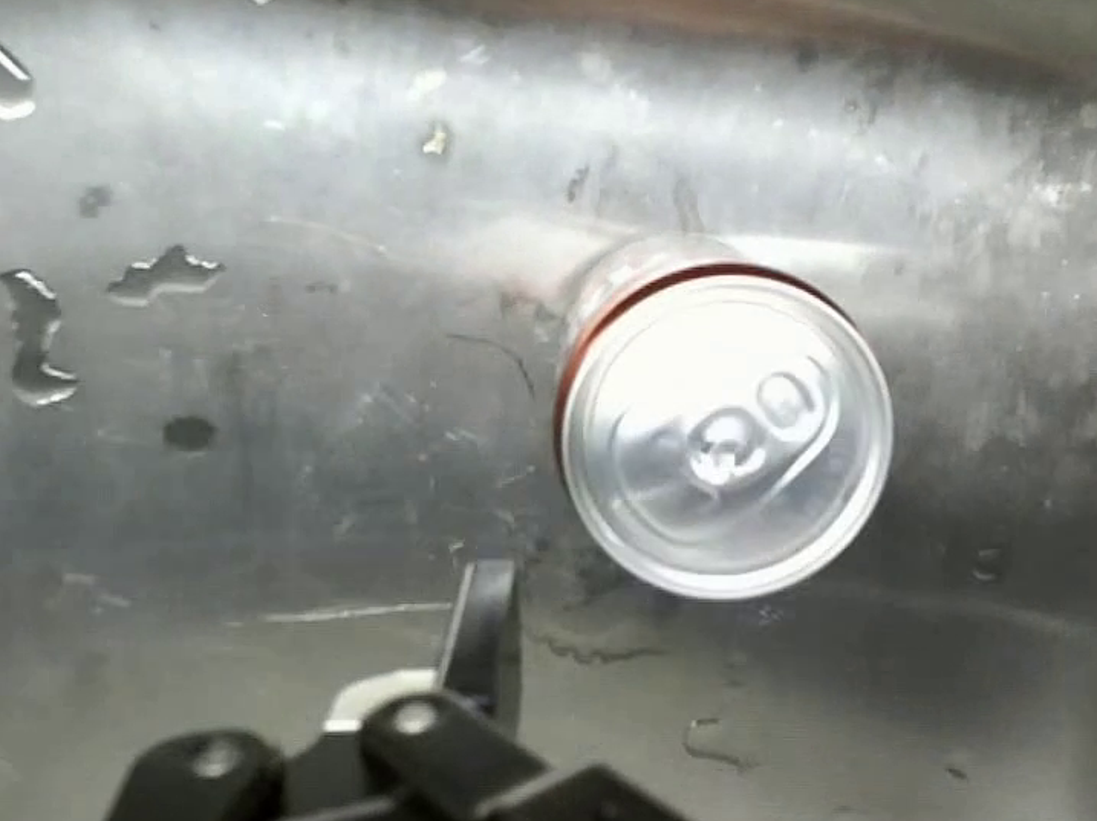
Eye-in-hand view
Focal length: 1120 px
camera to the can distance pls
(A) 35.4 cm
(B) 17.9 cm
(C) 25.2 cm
(B)
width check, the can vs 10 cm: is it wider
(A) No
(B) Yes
(A)
